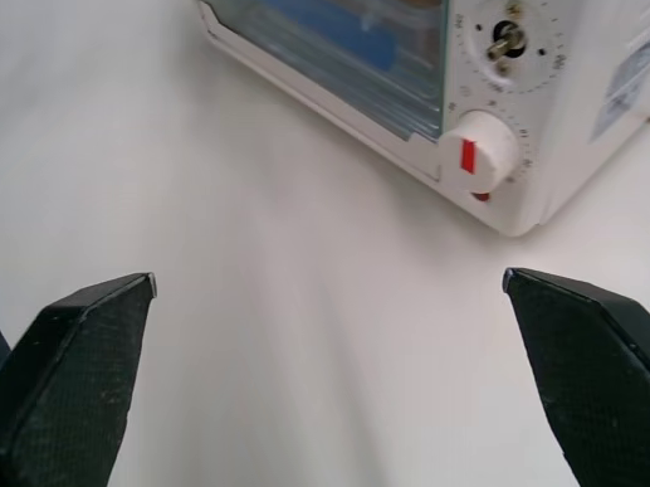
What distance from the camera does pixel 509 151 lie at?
8.67 inches

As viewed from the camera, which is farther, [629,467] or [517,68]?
[517,68]

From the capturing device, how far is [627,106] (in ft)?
0.807

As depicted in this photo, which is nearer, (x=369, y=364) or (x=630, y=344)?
(x=630, y=344)

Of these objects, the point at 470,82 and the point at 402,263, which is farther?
the point at 402,263

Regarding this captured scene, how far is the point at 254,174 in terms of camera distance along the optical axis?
0.364 m

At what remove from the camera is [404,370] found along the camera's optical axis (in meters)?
0.263

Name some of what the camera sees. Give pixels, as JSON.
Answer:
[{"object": "food container", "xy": [331, 32]}]

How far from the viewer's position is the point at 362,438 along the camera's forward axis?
0.248 metres

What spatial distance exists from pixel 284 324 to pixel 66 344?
0.227 m

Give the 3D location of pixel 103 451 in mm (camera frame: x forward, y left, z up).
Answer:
(75, 34, -32)

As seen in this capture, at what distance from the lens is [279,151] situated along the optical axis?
370 millimetres

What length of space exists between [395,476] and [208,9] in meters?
0.354

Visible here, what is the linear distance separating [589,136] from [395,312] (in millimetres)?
131

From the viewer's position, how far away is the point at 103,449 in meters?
0.075

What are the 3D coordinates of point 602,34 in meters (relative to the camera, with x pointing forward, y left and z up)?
(0.176, -0.098, 0.073)

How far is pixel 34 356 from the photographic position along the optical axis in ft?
0.213
